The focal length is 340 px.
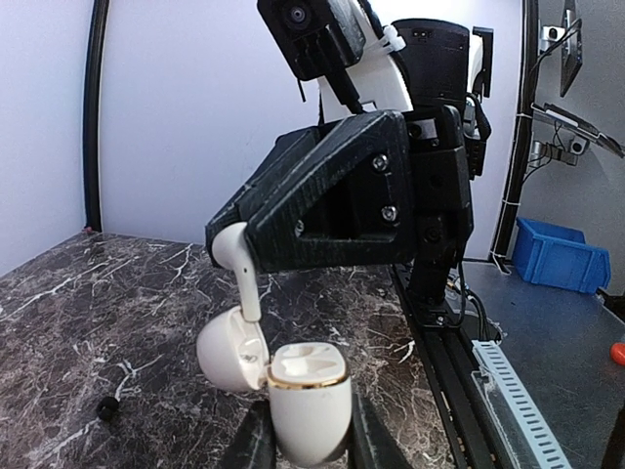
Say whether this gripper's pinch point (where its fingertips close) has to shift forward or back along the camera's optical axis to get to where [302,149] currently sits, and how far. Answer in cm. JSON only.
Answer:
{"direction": "forward", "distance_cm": 4.5}

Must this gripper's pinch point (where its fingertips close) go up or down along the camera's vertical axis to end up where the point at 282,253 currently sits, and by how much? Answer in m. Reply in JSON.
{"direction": "up", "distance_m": 0.049}

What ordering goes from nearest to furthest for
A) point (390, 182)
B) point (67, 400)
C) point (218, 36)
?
point (390, 182)
point (67, 400)
point (218, 36)

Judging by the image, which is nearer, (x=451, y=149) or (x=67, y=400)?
(x=451, y=149)

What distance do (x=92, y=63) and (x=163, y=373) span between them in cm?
74.1

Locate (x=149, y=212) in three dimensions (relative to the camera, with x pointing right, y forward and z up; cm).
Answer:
(-37.9, 76.2, 5.8)

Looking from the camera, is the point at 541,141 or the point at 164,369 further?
the point at 541,141

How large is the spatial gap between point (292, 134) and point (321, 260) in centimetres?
7.1

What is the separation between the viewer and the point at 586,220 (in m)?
0.717

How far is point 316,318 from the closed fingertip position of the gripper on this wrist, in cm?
37.9

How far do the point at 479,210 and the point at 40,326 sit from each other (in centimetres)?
85.9

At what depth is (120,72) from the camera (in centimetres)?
65.8

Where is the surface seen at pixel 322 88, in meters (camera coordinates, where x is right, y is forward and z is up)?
(0.010, 0.163, 0.077)

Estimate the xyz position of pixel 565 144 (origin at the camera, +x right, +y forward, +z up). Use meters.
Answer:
(0.685, 0.671, 0.241)

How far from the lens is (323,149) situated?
0.118 metres

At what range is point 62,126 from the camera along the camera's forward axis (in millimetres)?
601

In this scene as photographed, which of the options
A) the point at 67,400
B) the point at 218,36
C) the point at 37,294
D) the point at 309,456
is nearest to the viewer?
the point at 309,456

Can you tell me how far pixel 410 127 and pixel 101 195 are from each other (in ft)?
2.783

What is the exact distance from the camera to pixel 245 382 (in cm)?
9.2

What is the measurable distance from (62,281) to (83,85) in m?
0.495

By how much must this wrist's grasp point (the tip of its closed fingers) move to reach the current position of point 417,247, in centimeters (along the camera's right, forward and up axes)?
(4.8, 5.2, 4.9)

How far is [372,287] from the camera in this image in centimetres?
57.2

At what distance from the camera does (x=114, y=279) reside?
499 millimetres

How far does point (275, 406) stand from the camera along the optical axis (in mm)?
75

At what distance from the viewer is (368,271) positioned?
2.094ft

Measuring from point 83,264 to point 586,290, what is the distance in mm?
1059

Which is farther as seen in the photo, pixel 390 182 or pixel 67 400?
pixel 67 400
